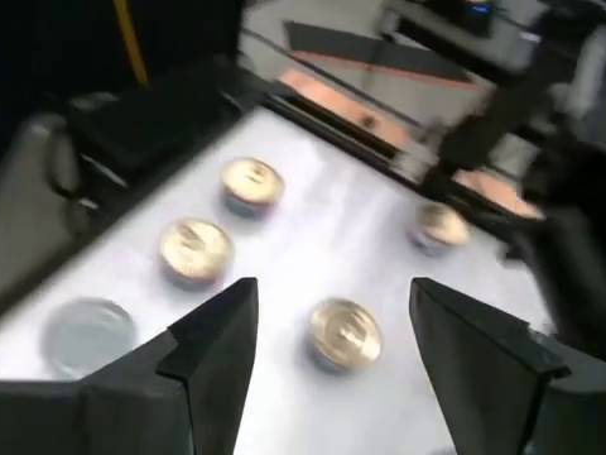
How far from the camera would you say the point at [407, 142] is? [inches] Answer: Looks like 33.2 inches.
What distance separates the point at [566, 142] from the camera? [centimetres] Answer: 27.0 centimetres or so.
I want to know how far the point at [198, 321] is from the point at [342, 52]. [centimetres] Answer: My estimate is 301.1 centimetres.
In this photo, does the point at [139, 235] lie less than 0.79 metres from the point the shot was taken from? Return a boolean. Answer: True
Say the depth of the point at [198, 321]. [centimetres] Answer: Approximately 7.8 centimetres.
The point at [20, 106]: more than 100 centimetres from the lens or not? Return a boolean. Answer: True
